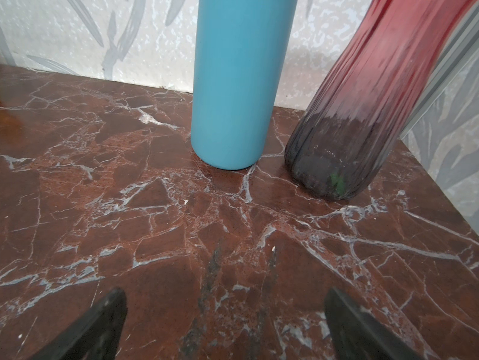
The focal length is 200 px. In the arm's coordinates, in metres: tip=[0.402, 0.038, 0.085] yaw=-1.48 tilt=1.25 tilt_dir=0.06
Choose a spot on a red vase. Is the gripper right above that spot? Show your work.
Red vase: at (345, 134)
Spot straight below the gripper: (211, 334)
Error right in the picture ≈ 0.125 m
Error up in the picture ≈ 0.140 m
Picture right, in the arm's axes = (cos(yaw), sin(yaw)) = (cos(-1.48), sin(-1.48)) = (0.091, -0.996)
Picture up, in the arm's axes = (-sin(yaw), cos(yaw)) = (0.996, 0.091)
Move = error right × picture right + error up × picture up = 0.125 × (0.091, -0.996) + 0.140 × (0.996, 0.091) = (0.151, -0.112) m
New position = tip + move = (0.402, 0.038) + (0.151, -0.112) = (0.553, -0.074) m
Distance to move = √(0.151² + (-0.112)²) = 0.188 m
Lined up (within 0.02 m)? 0.188 ≥ 0.02, so no
